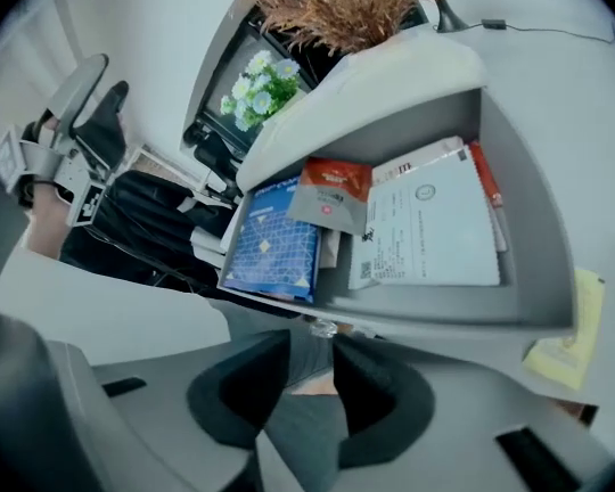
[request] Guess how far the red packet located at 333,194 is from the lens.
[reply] approx. 5.0 inches
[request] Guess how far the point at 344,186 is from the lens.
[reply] approx. 5.1 inches
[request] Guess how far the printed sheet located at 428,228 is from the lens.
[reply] approx. 3.3 inches
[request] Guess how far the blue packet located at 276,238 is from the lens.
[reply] approx. 5.8 inches
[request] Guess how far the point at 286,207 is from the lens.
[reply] approx. 5.9 inches
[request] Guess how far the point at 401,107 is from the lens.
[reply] approx. 3.0 inches
